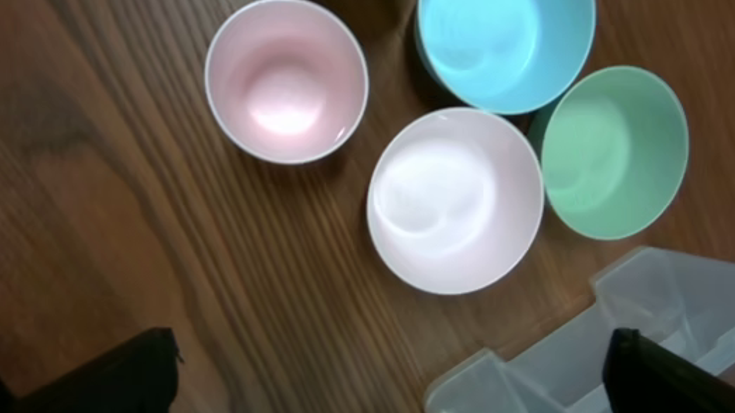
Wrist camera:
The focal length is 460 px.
Prompt: Distance of the spot at pixel (139, 86) relative to the spot at pixel (409, 2)? Measure in mm. Tell me briefly.
Response: My estimate is 179 millimeters.

Prompt: From where this photo was taken, how far away is the spot at pixel (600, 42)? Measure in mm. Tell me briefly.
Response: 334 millimeters or so.

Prompt: How much more remote from the camera is the spot at pixel (409, 2) than the spot at pixel (101, 360)? Measure in mm. Tell me briefly.
Response: Close to 222 millimeters.

Prompt: Please compute the straight-line distance between the spot at pixel (600, 42) and the spot at pixel (228, 125). Measure in mm. Tell me briefly.
Response: Around 282 millimeters.

Prompt: Order the spot at pixel (465, 361) and the spot at pixel (228, 125) by distance to the camera: which is closest? Tell me briefly.
Response: Going with the spot at pixel (228, 125).

Prompt: Which is the more faraway one, the spot at pixel (309, 323) or the spot at pixel (139, 86)? Tell me briefly.
Response: The spot at pixel (309, 323), it's more distant.

